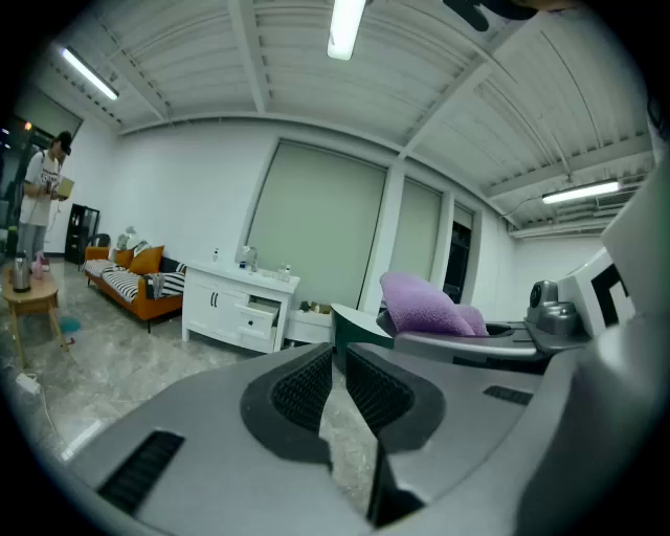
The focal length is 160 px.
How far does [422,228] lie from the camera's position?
214.5 cm

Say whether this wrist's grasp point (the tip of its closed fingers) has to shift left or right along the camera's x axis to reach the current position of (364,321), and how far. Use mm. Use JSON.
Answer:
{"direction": "right", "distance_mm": 229}

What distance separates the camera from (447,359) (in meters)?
0.07

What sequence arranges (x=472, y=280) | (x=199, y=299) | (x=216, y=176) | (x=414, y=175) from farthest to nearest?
(x=472, y=280), (x=414, y=175), (x=216, y=176), (x=199, y=299)

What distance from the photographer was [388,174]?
6.428 feet

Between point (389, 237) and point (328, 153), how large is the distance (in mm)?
1414

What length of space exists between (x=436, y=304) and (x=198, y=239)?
2214 mm

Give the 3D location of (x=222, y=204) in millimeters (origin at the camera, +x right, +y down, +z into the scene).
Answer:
(-1332, -707, 1536)

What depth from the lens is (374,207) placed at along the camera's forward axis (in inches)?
79.76

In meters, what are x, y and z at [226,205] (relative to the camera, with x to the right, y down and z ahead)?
(-1.276, -0.691, 1.546)

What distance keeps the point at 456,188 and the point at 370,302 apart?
2.28m

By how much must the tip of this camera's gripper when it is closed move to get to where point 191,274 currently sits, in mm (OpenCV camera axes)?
(-1273, 27, 972)

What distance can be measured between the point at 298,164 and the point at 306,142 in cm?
36.2

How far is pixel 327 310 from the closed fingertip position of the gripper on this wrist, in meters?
1.85

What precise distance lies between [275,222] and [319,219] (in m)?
0.54

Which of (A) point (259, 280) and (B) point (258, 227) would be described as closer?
(A) point (259, 280)

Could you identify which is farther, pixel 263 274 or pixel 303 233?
pixel 303 233

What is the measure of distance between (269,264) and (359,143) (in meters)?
1.95

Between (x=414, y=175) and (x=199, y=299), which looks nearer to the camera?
(x=199, y=299)

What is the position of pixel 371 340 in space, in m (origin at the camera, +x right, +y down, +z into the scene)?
(0.238, 0.532, 1.042)

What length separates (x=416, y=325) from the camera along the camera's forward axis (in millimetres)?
106

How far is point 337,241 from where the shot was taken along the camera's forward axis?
1.95m

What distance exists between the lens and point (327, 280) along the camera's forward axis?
1937mm

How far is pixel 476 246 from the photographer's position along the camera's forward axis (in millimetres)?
2246

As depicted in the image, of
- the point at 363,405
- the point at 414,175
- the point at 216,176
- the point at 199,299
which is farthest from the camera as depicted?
the point at 414,175

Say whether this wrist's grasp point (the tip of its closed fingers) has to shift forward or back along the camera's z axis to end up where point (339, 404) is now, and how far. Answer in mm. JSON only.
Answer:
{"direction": "forward", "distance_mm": 853}

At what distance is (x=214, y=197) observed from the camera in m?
1.51
